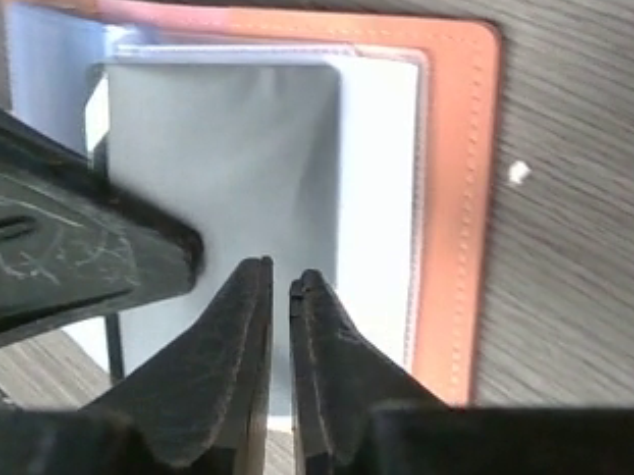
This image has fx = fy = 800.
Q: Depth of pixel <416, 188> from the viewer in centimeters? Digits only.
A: 17
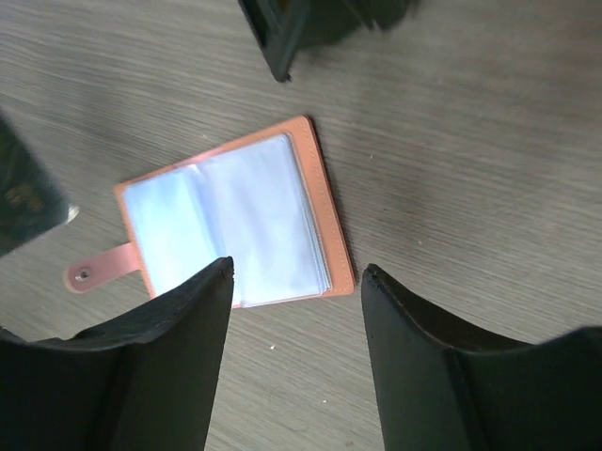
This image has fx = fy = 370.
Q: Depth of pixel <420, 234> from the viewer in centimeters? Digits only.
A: 19
